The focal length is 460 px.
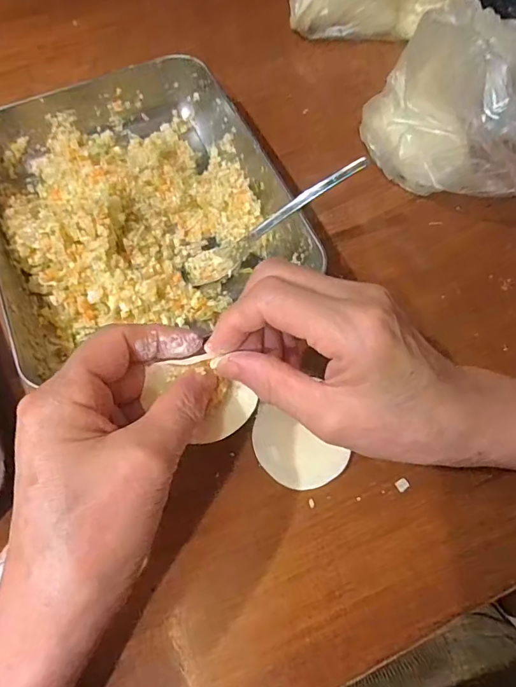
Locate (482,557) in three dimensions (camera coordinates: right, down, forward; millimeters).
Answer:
(126, 120, 257)

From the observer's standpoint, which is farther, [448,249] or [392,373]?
[448,249]

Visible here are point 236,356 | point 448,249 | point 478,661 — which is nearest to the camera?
point 236,356

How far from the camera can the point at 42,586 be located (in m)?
0.157

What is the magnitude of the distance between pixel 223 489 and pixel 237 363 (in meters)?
0.094

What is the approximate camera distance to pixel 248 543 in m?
0.260

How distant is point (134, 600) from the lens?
0.249 meters

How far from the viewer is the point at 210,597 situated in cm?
25.0

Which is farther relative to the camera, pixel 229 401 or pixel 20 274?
pixel 20 274

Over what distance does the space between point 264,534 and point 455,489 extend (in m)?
0.114

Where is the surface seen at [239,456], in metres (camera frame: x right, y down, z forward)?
(-0.011, 0.069, 0.279)

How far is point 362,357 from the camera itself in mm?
183

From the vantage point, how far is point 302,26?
1.451 feet

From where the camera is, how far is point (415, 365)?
0.619ft

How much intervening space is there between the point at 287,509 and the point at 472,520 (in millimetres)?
106

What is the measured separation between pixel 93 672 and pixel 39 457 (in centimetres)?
14.1

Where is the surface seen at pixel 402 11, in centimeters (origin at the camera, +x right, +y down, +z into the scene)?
(13.9, -31.9, 43.9)

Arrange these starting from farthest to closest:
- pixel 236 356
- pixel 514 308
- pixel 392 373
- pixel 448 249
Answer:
pixel 448 249 → pixel 514 308 → pixel 236 356 → pixel 392 373

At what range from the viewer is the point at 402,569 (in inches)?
10.01

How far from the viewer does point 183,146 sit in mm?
382

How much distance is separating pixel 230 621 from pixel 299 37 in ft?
1.641

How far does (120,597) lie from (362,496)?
15.2cm

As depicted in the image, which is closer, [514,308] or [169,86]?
[514,308]
